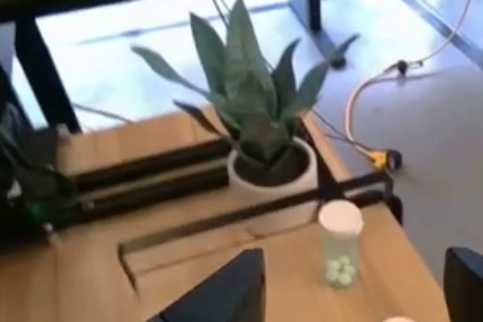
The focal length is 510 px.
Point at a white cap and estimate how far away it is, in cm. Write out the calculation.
Location: (341, 220)
Edges: (319, 217), (362, 217)
Apparent size = 362 - 319 = 43 px
Actual size ~ 2.6 cm
Distance = focal length * actual size / apparent size = 510 * 2.6 / 43 = 30.8 cm
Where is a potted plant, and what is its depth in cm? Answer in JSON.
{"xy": [261, 101], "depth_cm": 50.4}
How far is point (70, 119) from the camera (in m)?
1.478
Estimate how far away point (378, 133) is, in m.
2.057
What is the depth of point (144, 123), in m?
0.745
